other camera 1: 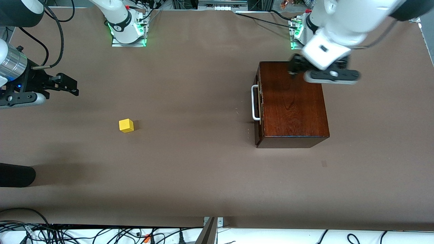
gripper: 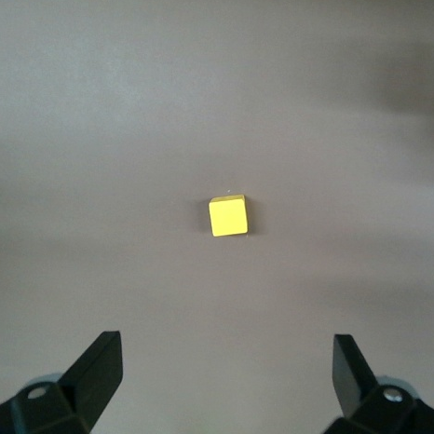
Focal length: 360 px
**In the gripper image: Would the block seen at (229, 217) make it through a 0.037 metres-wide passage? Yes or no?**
no

